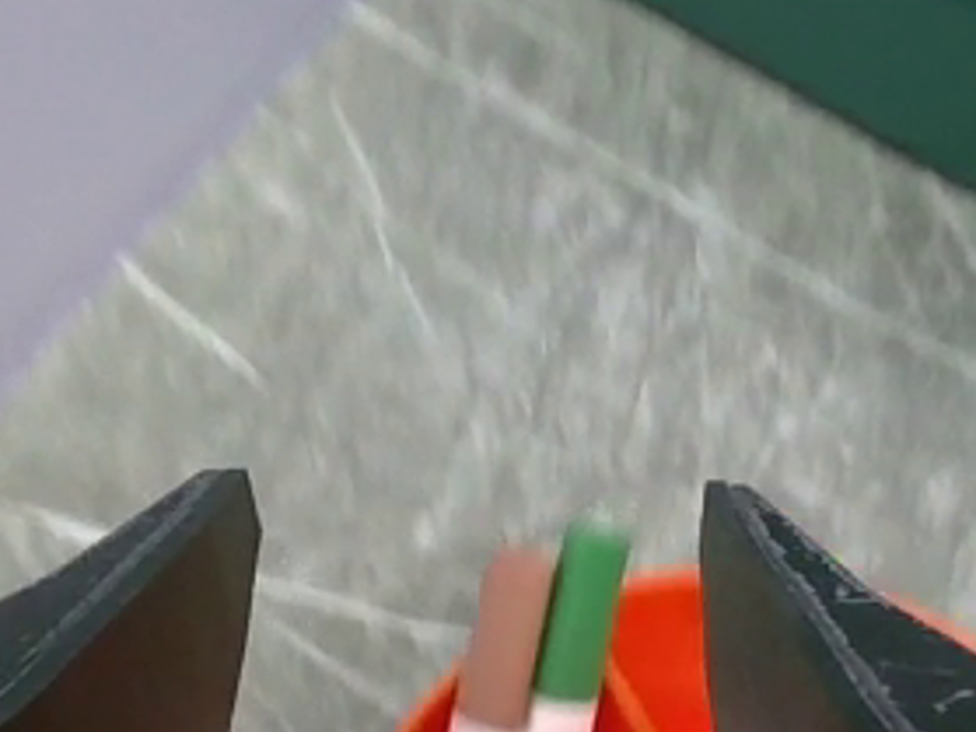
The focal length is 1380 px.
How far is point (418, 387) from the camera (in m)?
0.401
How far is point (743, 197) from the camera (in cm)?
46.8
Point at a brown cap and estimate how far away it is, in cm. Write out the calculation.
Pixel: (515, 586)
Edge pixels: (488, 722), (523, 547)
Size in pixels = √((523 − 488)² + (722 − 547)²) = 178 px
Physical size ≈ 3.0 cm
Distance from the camera = focal length × physical size / size in pixels = 1380 × 3.0 / 178 = 23.3 cm
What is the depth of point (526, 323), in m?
0.421
